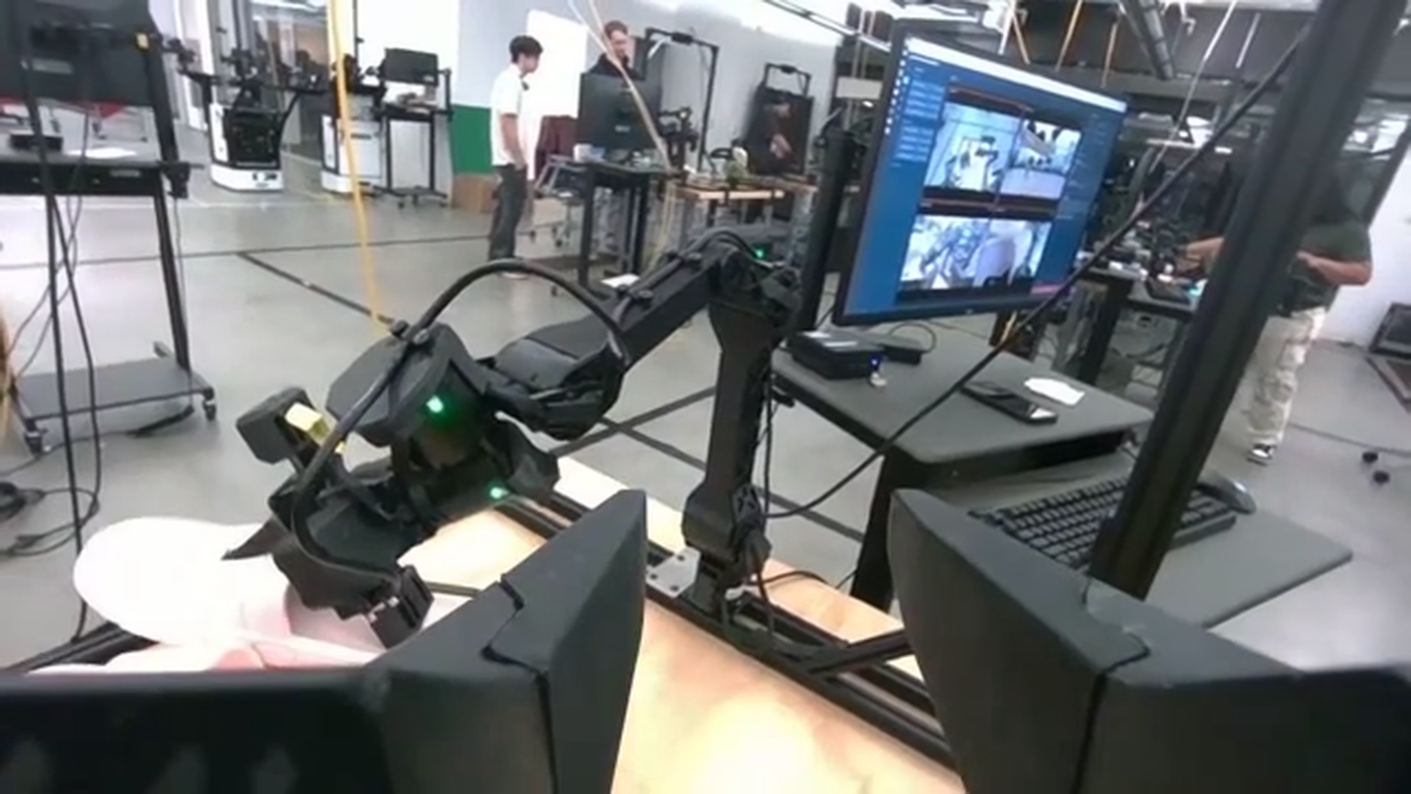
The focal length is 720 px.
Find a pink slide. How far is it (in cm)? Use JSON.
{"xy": [208, 605], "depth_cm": 44.4}
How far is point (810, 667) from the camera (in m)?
0.730
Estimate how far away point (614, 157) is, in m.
4.356
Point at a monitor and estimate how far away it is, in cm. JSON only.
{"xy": [993, 146], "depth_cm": 111.2}
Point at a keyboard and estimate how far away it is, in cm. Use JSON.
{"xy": [1054, 521], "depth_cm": 94.0}
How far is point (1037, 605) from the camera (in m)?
0.069
